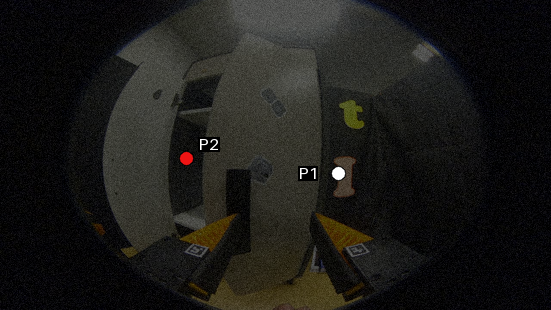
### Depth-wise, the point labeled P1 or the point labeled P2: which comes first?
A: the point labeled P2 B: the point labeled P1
A: the point labeled P2

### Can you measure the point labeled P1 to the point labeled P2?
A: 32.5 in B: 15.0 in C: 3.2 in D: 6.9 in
A: 32.5 in

